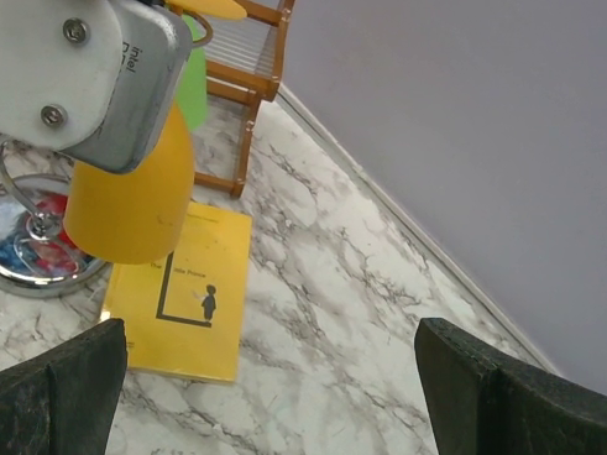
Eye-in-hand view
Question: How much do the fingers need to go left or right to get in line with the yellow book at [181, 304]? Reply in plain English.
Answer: The lateral shift required before the jaws line up with the yellow book at [181, 304] is 0.113 m left.

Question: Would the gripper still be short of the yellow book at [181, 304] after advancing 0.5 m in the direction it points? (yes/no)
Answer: no

